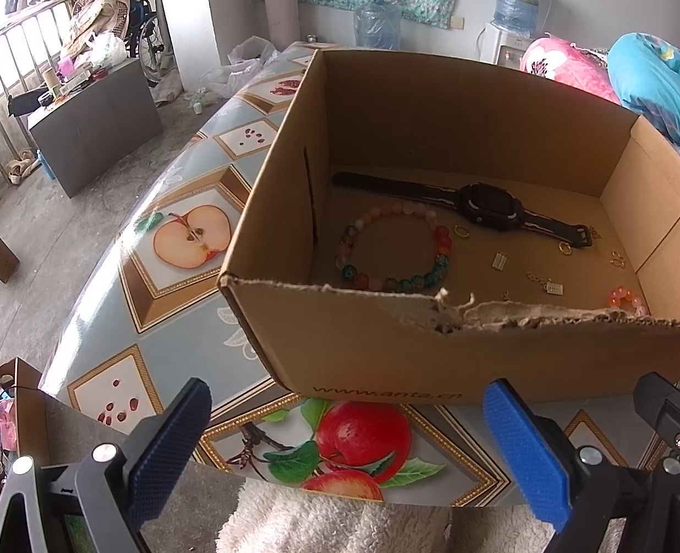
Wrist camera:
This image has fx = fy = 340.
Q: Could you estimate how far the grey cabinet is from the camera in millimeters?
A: Around 1064 millimetres.
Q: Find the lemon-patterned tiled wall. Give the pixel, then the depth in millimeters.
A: I don't see any lemon-patterned tiled wall in this image.
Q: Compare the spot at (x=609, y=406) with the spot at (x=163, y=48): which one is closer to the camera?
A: The spot at (x=609, y=406) is the nearer one.
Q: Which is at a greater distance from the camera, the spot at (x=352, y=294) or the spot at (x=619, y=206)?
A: I'd go with the spot at (x=619, y=206).
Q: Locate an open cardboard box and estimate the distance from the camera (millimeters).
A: (x=454, y=361), 120 millimetres
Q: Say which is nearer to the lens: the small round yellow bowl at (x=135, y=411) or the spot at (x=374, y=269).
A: This image doesn't seem to have a small round yellow bowl in it.
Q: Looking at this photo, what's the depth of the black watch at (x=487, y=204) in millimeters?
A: 251 millimetres.
